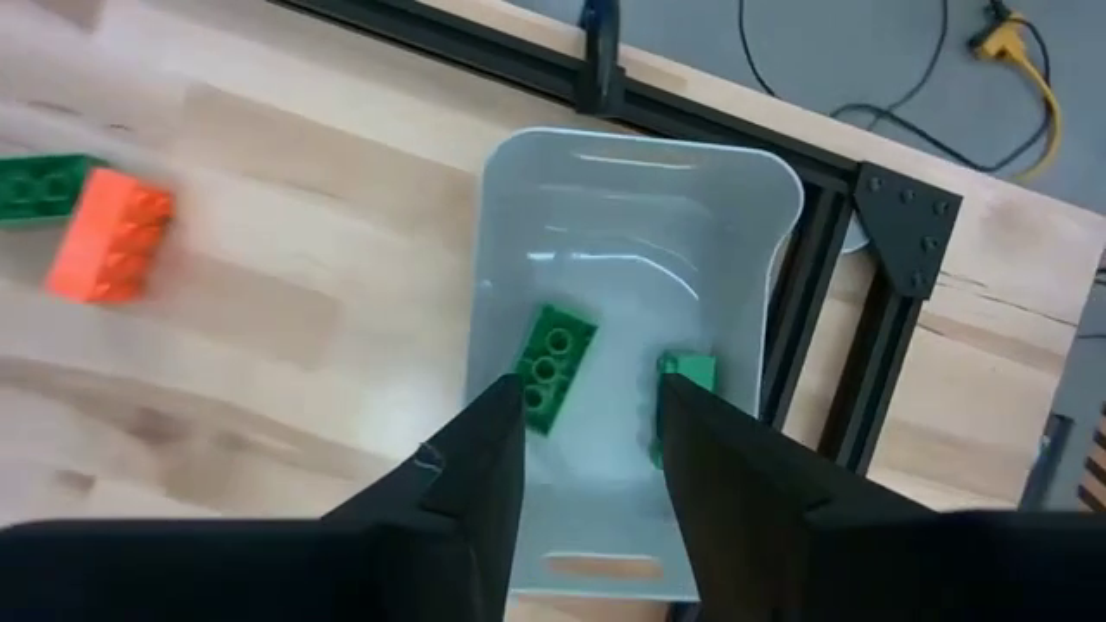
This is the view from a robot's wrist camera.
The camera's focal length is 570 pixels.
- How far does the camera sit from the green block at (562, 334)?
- approximately 287 mm
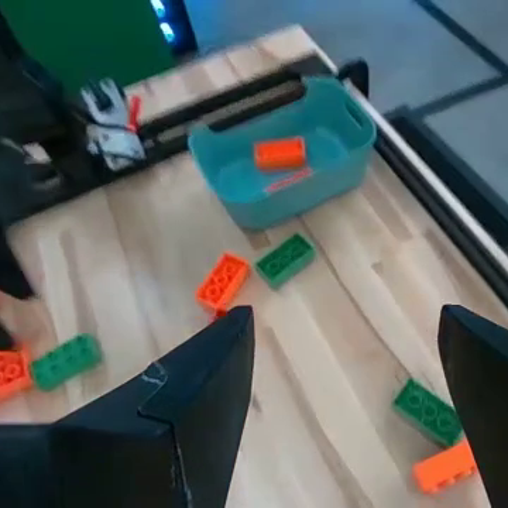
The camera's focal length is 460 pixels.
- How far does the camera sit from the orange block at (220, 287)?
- approximately 508 mm
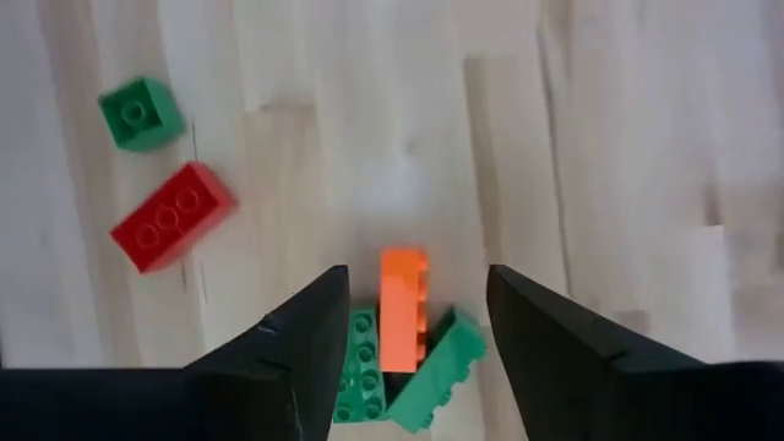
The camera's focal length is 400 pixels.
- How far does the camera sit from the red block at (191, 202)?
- approximately 221 mm
